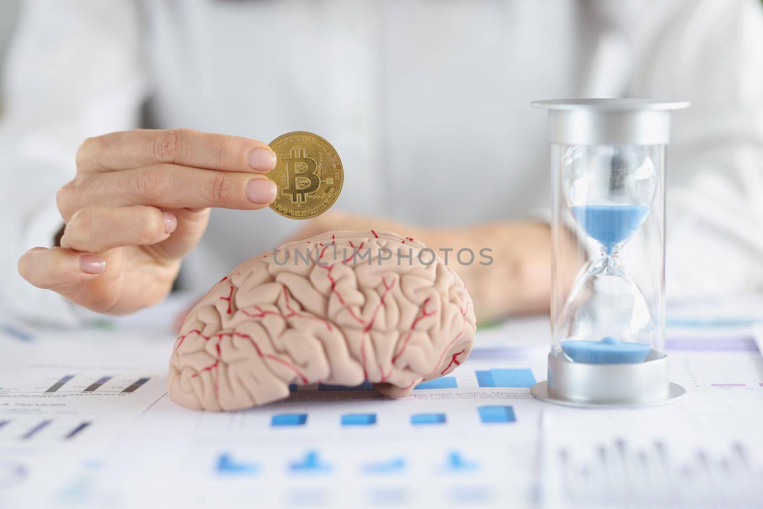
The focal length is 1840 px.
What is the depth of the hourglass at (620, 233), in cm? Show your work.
Edge pixels: (610, 98), (610, 405)
Actual size ~ 12.8 cm
Size in pixels = 405 - 98 = 307 px
Distance = focal length * actual size / size in pixels = 1840 * 12.8 / 307 = 76.7 cm
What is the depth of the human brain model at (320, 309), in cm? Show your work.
Edge pixels: (173, 346), (475, 321)
Actual size ~ 12.5 cm
Size in pixels = sqrt((475 - 173)**2 + (346 - 321)**2) = 303 px
Distance = focal length * actual size / size in pixels = 1840 * 12.5 / 303 = 75.9 cm
